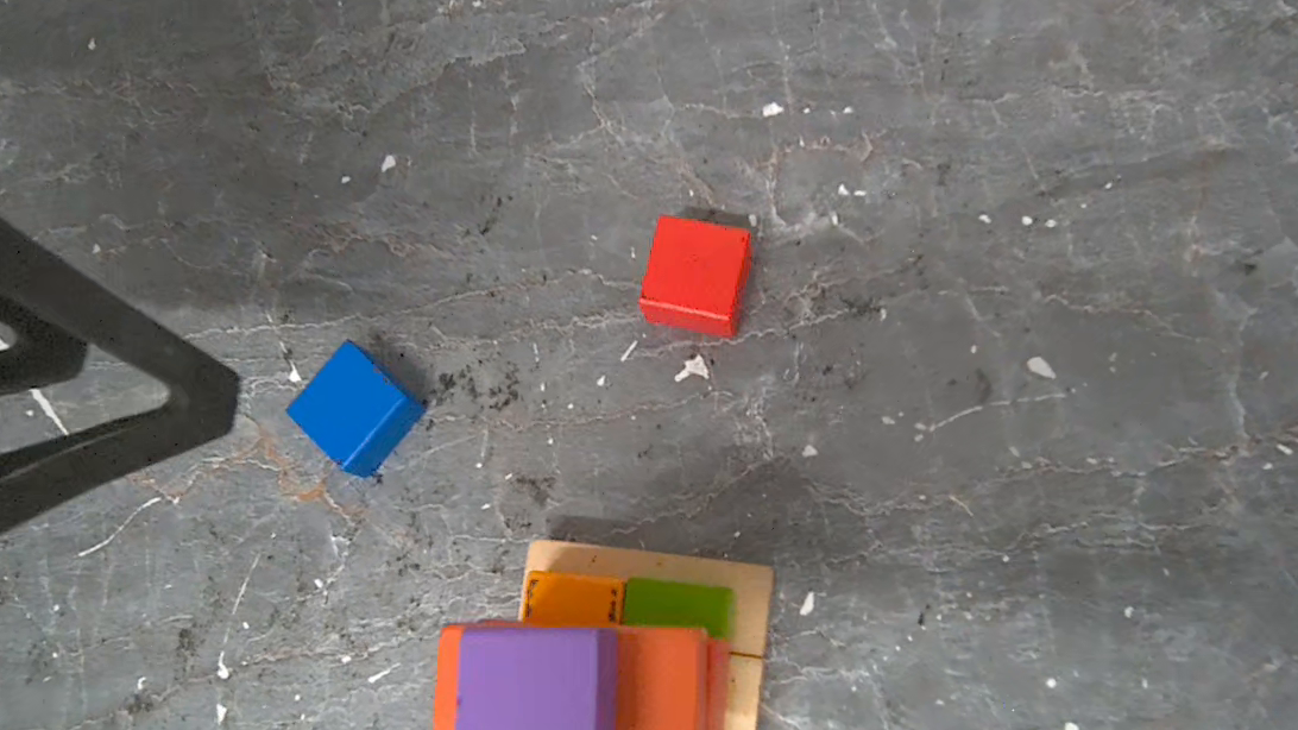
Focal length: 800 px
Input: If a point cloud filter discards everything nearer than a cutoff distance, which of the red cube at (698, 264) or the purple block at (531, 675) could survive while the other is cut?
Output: the red cube
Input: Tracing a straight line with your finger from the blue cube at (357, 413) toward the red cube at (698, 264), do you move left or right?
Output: right
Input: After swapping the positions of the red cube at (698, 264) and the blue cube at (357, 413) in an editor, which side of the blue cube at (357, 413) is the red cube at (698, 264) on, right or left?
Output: left
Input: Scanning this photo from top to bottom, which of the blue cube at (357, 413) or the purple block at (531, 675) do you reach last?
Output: the purple block
